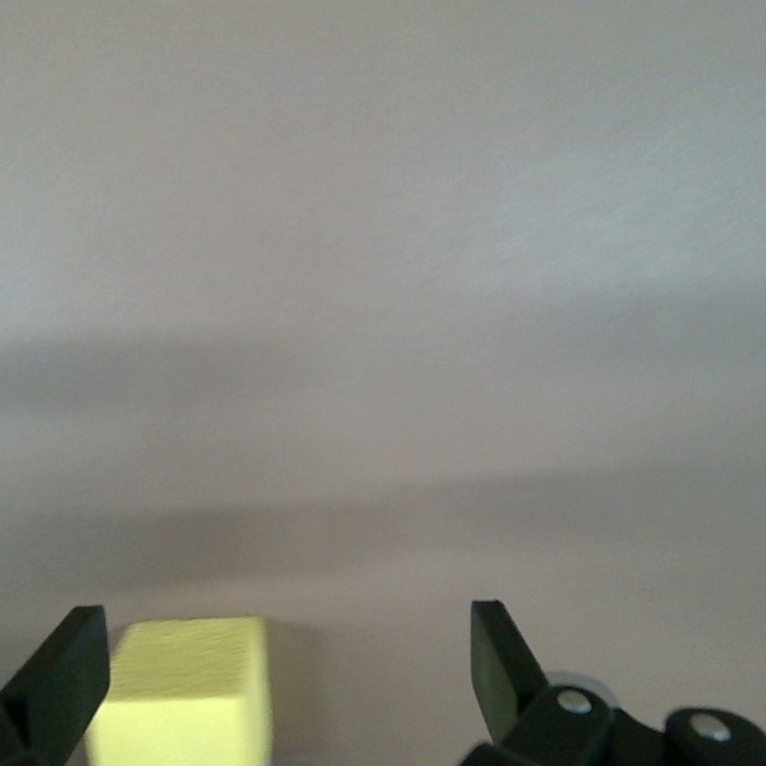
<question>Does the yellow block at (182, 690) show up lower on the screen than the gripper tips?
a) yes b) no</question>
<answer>a) yes</answer>
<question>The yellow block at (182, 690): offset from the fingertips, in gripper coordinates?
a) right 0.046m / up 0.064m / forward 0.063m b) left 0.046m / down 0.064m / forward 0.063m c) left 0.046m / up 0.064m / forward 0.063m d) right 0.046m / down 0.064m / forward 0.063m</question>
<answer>b) left 0.046m / down 0.064m / forward 0.063m</answer>
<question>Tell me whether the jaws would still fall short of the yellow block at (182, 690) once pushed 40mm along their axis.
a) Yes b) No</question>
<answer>a) Yes</answer>
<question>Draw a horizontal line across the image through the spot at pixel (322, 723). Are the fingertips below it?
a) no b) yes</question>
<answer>a) no</answer>
